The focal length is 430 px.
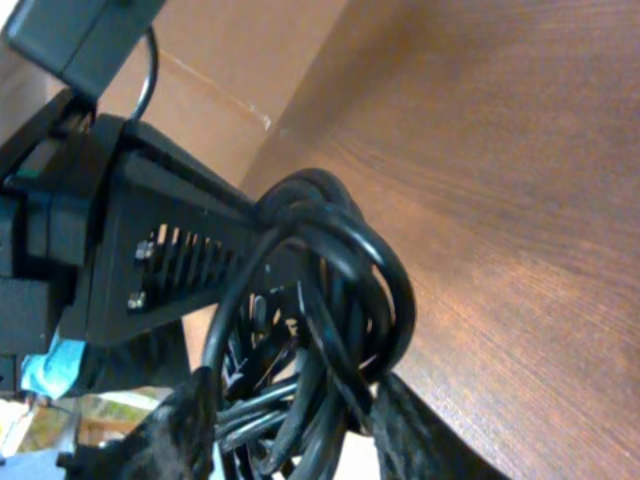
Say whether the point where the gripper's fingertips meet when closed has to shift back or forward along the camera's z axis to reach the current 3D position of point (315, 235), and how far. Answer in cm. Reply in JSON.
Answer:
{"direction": "forward", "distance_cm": 2.7}

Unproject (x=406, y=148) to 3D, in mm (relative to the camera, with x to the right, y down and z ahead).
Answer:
(88, -95, 452)

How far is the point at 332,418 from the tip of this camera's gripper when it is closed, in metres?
0.022

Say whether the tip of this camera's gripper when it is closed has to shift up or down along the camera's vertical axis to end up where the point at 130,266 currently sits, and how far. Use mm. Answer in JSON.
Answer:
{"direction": "up", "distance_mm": 26}

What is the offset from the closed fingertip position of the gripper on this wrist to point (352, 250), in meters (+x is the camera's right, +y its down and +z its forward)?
(0.014, -0.032, 0.022)

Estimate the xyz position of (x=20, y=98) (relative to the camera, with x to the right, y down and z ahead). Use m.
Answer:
(-0.086, -0.041, 0.119)

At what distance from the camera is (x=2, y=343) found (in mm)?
112

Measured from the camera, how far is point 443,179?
0.388m

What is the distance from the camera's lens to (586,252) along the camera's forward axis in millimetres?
262

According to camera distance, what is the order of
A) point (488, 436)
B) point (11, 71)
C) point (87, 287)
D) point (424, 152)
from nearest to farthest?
point (11, 71)
point (87, 287)
point (488, 436)
point (424, 152)

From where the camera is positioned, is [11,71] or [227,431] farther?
[227,431]

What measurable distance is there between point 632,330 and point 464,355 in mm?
98

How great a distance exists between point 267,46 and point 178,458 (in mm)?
805

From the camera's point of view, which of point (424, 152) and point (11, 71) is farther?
point (424, 152)

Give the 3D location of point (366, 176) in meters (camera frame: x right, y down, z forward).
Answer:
(0.051, -0.071, 0.490)

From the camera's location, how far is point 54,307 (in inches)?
4.68

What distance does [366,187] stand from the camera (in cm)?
48.0

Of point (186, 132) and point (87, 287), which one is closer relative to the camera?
point (87, 287)

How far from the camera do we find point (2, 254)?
10.1 centimetres

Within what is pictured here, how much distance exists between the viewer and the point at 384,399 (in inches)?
3.36

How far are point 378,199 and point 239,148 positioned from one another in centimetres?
44.1

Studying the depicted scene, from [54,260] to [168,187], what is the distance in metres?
0.038

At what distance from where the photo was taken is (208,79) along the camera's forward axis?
29.64 inches

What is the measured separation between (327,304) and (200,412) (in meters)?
0.049

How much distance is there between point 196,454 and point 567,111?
33.6cm

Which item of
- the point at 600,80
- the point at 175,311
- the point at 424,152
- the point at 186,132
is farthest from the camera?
the point at 186,132

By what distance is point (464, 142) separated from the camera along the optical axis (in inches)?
15.23
